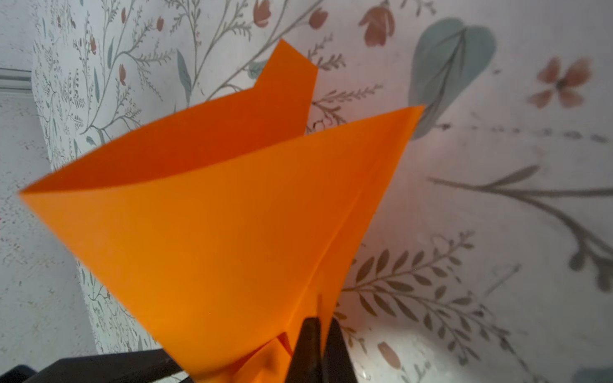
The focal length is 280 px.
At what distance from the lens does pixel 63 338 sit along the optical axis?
55.6 cm

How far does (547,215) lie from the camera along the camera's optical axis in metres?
0.064

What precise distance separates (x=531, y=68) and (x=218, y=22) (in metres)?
0.131

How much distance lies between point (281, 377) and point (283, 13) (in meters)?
0.143

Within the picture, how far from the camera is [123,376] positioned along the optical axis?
12.8 centimetres

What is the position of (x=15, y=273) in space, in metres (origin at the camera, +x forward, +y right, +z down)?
(0.534, -0.515, 0.134)

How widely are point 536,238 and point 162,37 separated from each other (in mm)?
209

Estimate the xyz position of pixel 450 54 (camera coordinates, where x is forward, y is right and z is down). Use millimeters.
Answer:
(70, 39, -34)

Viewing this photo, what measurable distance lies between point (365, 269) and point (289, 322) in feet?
0.136

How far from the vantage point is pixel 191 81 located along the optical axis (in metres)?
0.161

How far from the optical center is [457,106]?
0.236 feet

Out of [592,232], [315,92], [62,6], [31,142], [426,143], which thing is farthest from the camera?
[31,142]

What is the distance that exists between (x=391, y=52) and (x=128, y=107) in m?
0.230

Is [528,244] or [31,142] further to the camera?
[31,142]

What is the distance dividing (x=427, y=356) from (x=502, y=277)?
3.7 cm

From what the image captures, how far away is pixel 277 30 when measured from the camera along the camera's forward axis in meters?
0.110

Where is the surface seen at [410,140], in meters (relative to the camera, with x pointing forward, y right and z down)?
(0.082, 0.032, -0.015)

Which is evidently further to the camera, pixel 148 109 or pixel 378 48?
pixel 148 109

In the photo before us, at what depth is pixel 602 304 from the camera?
6.0 cm

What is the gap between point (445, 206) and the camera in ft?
0.260

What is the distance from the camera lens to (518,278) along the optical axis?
7.0 centimetres

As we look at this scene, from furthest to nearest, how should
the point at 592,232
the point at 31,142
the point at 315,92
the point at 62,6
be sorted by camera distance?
the point at 31,142 > the point at 62,6 > the point at 315,92 > the point at 592,232

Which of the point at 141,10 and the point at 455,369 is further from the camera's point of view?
the point at 141,10
